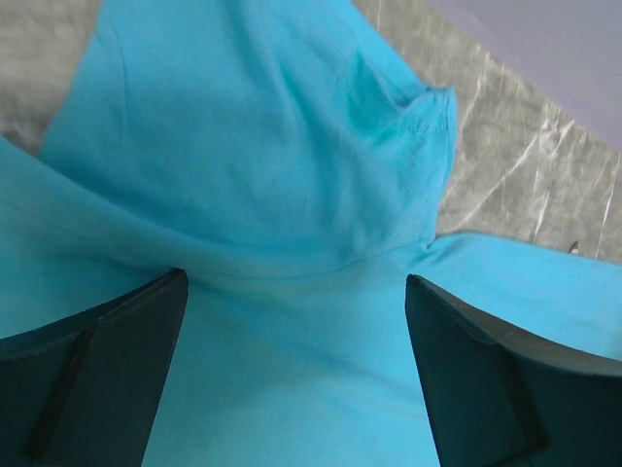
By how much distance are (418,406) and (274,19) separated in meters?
0.236

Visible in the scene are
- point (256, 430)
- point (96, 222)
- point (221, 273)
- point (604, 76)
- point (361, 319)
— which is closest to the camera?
point (96, 222)

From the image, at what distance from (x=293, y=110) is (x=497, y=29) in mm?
135

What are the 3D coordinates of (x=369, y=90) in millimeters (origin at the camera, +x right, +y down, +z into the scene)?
(29, -70, 184)

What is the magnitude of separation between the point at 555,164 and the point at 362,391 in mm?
213

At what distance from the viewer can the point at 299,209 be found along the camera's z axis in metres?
0.178

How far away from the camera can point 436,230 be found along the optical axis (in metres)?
0.226

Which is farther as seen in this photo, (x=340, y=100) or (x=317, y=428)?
(x=317, y=428)

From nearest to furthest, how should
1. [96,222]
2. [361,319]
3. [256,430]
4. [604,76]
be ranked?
[96,222], [256,430], [361,319], [604,76]

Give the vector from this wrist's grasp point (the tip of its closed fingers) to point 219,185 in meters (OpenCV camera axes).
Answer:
(-0.031, -0.039, 0.008)

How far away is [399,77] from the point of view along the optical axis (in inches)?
7.54

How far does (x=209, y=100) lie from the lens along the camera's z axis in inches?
5.85

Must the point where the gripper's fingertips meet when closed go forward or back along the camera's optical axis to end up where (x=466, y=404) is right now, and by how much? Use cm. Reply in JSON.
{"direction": "back", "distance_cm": 5.9}

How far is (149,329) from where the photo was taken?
0.115 metres

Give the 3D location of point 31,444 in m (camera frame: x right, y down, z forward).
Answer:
(-0.052, 0.039, 0.071)

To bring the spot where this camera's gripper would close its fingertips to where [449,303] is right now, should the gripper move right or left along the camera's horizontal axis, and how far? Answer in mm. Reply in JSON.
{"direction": "right", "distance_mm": 47}

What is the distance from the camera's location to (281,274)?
17.9 cm

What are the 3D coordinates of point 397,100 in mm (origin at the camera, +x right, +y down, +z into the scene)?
(45, -69, 193)

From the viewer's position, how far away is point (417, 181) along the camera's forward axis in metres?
0.209

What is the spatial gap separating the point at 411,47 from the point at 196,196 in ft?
0.435

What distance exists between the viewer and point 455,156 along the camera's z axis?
0.222 metres

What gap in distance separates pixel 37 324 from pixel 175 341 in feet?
0.158

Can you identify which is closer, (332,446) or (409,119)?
(409,119)

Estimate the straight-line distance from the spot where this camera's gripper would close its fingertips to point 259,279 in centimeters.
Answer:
3.0

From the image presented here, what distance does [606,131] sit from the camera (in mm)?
290

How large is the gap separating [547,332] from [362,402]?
192mm
